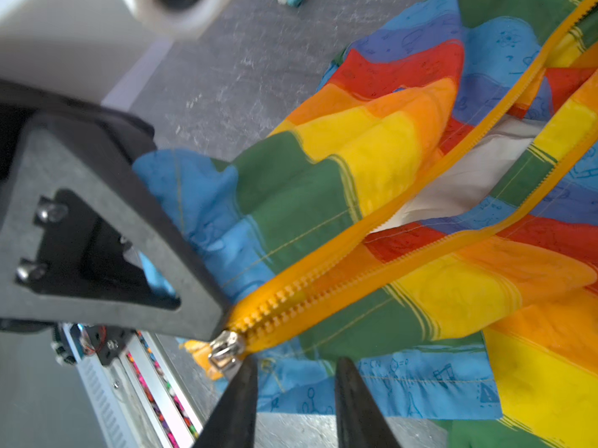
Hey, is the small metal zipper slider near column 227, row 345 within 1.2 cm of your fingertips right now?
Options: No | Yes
No

